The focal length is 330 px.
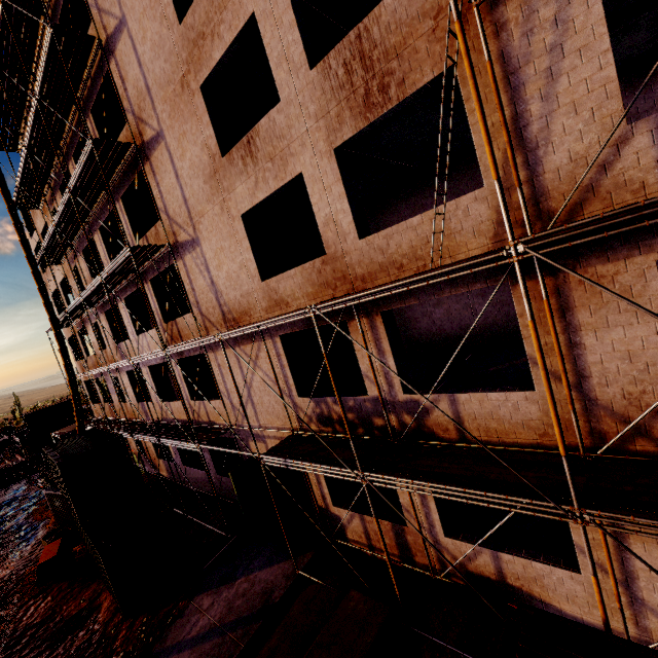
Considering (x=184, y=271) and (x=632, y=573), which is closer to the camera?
(x=632, y=573)

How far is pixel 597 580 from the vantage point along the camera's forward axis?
193 inches

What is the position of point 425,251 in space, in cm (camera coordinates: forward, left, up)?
(702, -205, 166)

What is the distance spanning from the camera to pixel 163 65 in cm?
1089

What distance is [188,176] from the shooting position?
1162 centimetres

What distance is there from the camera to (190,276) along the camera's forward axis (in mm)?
13289

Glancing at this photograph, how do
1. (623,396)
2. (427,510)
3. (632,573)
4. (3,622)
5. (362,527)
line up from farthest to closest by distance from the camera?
(3,622), (362,527), (427,510), (632,573), (623,396)

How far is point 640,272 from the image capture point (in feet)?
16.5

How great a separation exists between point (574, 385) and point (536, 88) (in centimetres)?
501

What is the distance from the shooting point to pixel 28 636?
11.9 meters

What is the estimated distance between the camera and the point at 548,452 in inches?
248

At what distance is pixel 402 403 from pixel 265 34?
9793mm

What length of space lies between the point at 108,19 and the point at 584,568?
71.6 ft

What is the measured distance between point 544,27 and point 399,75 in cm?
241

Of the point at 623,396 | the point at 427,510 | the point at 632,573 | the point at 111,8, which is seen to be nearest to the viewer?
the point at 623,396

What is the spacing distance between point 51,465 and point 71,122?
16.8 meters

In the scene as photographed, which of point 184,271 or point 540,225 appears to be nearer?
point 540,225

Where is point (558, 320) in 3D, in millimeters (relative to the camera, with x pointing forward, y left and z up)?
(5840, -4079, 155)

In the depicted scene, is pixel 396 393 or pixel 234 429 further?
pixel 234 429

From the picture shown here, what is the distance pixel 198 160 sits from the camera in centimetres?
1104

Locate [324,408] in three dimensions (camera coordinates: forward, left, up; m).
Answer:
(10.32, 0.15, -2.50)

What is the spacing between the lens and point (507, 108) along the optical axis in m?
5.52

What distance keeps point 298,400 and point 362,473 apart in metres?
4.08
